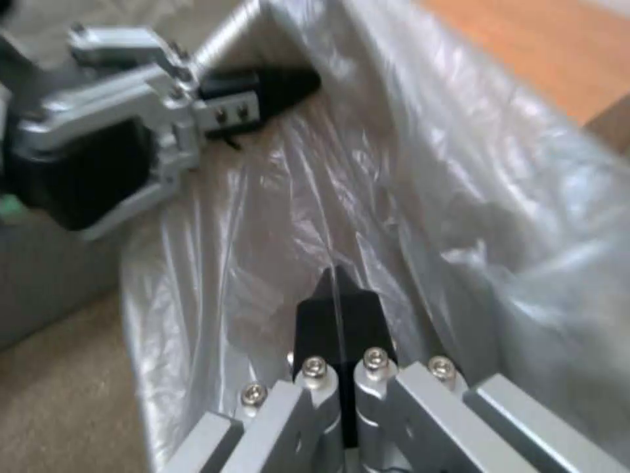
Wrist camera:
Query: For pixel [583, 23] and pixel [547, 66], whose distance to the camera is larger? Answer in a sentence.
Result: Pixel [583, 23] is further away.
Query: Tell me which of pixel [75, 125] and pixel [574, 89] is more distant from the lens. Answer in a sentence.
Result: My answer is pixel [574, 89].
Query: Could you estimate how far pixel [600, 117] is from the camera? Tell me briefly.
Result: 0.259 m.
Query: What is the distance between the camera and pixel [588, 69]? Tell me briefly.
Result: Somewhere near 0.310 m.
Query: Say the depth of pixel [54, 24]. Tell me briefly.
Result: 0.345 m, roughly.
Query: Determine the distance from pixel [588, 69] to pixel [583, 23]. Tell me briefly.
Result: Straight line: 0.127 m.
